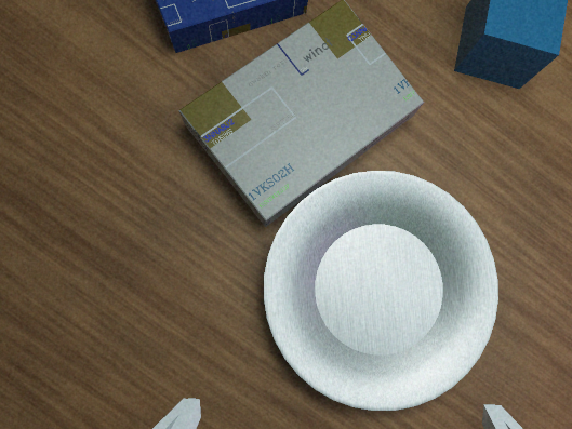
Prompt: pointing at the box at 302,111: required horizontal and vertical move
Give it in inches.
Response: 1.2 left / 2.7 up

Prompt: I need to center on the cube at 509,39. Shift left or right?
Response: right

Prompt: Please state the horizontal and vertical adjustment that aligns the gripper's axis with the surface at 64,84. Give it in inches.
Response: 8.2 left / 3.4 up

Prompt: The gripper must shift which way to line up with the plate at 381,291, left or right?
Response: right

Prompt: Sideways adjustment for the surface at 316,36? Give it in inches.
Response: 0.8 left

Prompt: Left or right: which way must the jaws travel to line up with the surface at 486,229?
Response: right

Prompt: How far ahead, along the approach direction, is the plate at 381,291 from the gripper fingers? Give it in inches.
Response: 10.2

